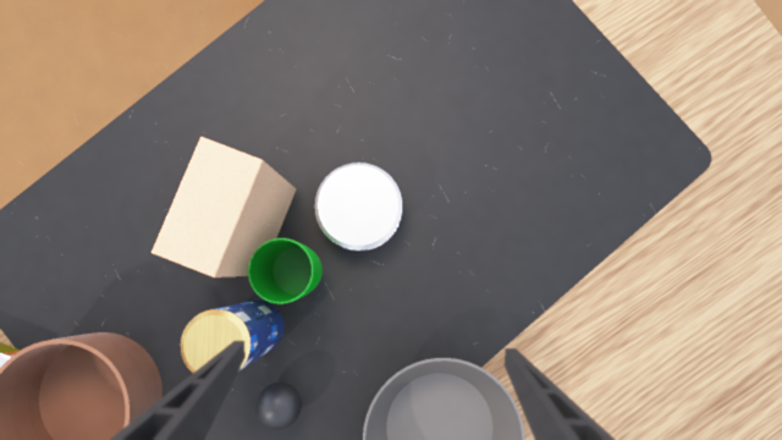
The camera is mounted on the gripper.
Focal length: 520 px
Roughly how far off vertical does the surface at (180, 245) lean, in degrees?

90 deg

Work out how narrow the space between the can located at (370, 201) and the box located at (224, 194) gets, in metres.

0.027m

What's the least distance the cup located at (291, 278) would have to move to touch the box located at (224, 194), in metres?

0.005m

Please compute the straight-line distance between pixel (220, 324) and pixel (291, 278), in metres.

0.137m

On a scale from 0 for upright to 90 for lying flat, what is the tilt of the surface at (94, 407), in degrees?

90 deg

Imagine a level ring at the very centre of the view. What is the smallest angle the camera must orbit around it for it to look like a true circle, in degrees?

6 deg

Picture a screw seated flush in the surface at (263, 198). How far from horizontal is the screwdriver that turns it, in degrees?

0 deg

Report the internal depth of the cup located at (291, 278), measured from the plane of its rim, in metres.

0.079m

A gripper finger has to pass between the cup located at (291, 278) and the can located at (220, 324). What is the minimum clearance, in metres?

0.013m

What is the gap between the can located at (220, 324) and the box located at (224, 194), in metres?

0.024m

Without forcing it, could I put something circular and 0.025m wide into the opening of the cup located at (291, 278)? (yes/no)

yes

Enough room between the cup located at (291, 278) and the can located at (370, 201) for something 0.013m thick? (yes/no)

yes

